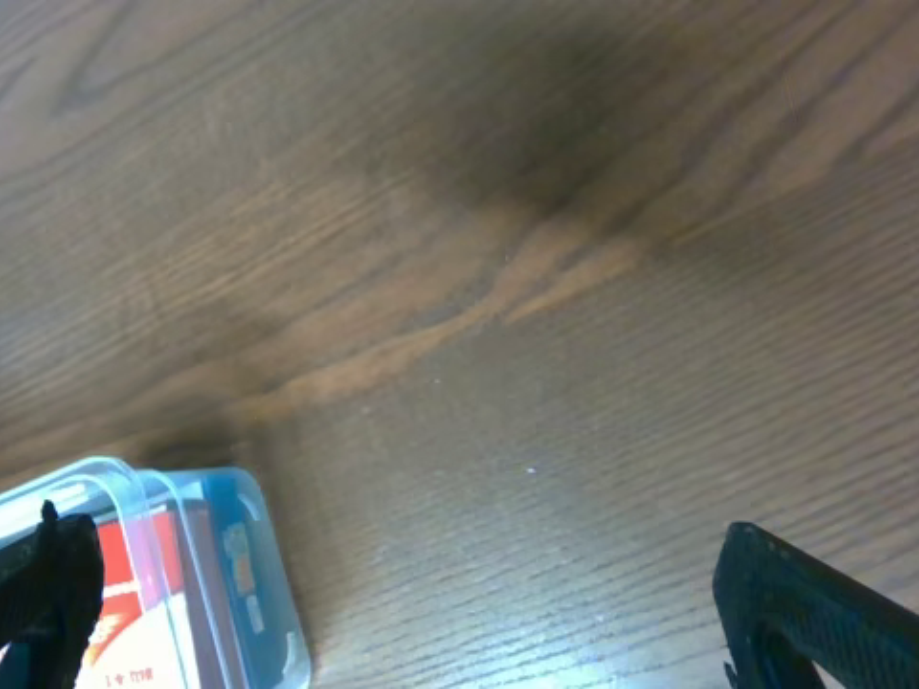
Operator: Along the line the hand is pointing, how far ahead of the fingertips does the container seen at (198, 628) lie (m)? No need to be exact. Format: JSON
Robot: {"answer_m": 0.10}
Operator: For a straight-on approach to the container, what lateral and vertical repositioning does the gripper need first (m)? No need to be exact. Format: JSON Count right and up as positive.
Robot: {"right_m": -0.08, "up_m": -0.14}
